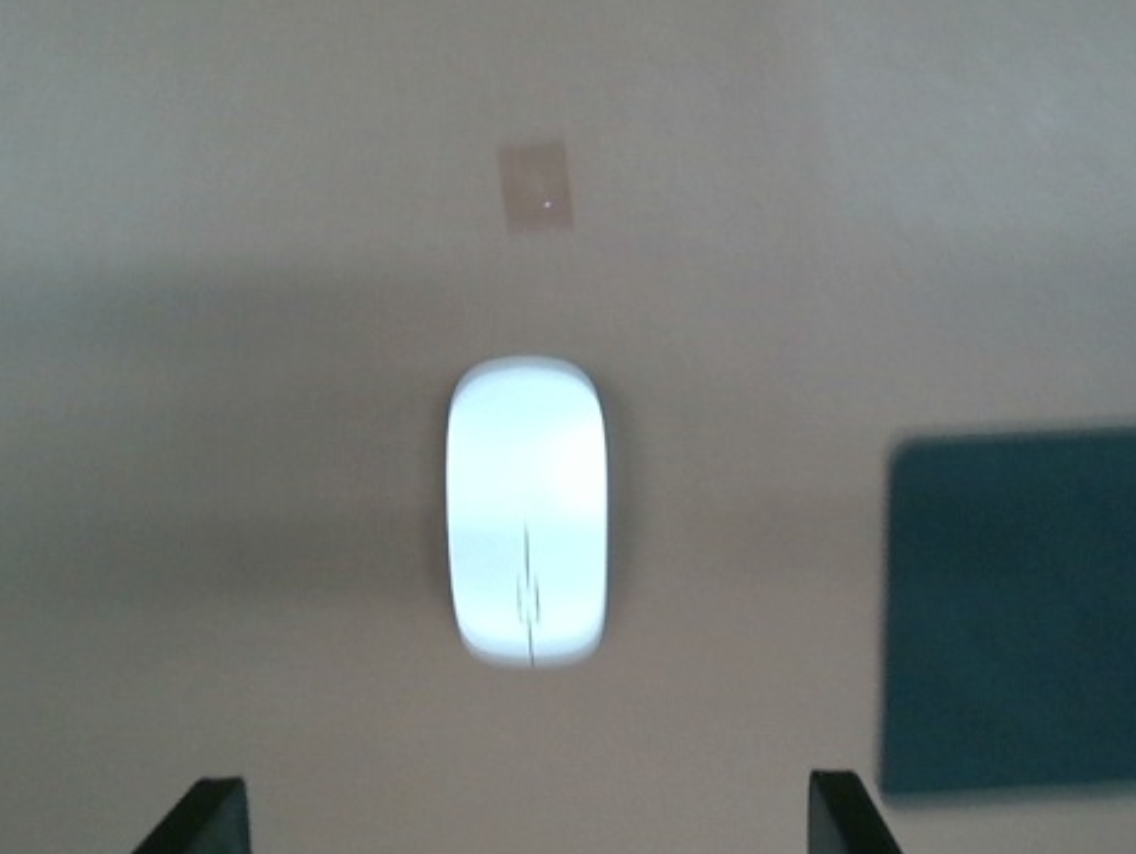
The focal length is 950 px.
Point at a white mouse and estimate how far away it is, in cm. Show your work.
Location: (527, 430)
Edges: (526, 357), (526, 664)
Span in pixels = 664 - 357 = 307 px
Physical span ~ 12.0 cm
Distance = focal length * physical span / span in pixels = 950 * 12.0 / 307 = 37.1 cm
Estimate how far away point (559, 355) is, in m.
0.354
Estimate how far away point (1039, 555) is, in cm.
38.0
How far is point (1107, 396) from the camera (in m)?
0.365
